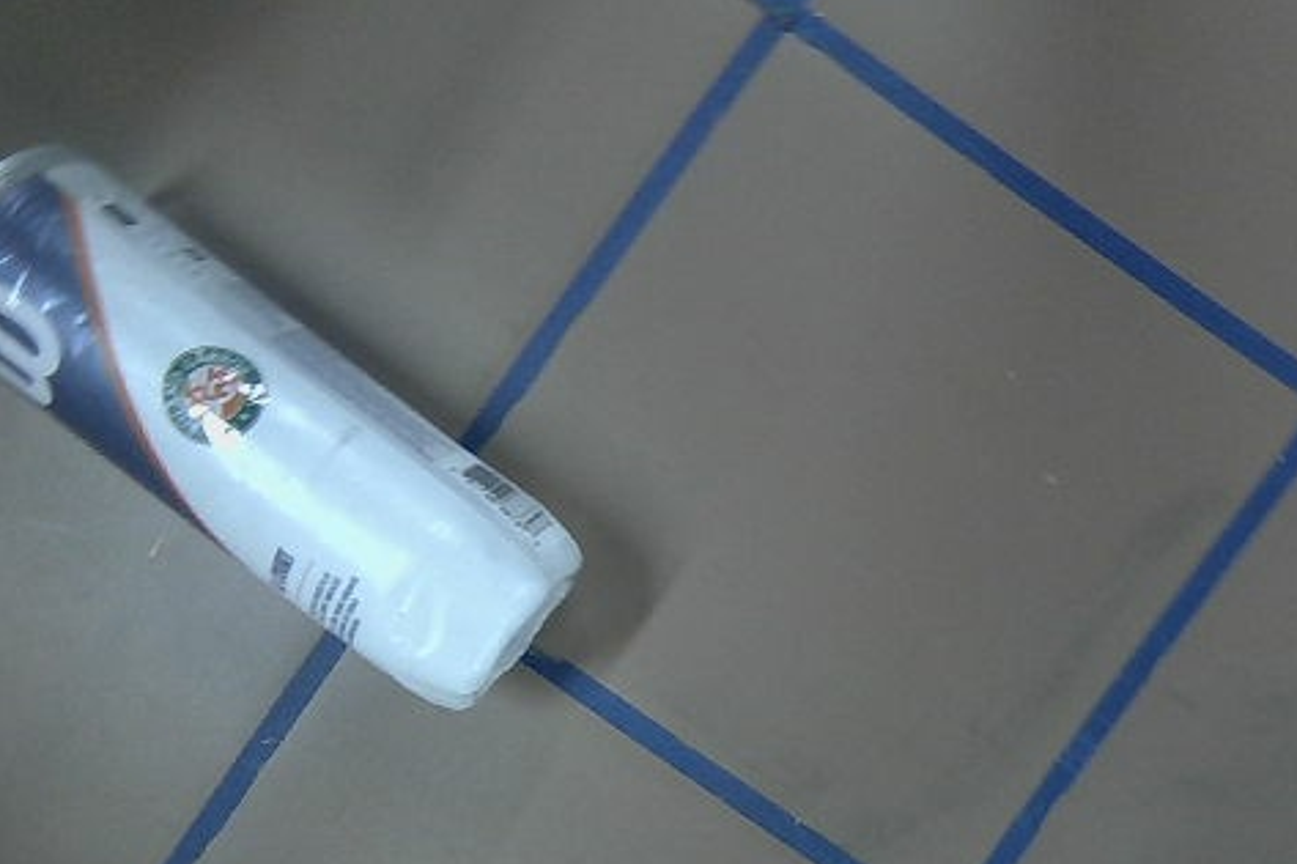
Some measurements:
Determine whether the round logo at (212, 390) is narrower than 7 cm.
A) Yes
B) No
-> A
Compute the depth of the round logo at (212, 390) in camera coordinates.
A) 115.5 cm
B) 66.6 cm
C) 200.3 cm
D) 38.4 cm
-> D
